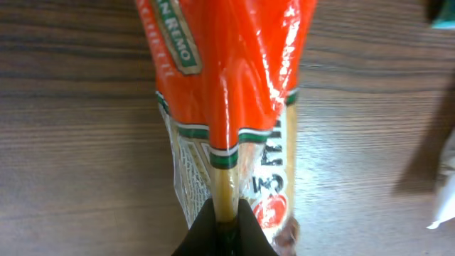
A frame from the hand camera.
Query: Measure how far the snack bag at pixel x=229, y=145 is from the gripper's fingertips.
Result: around 0.034 m
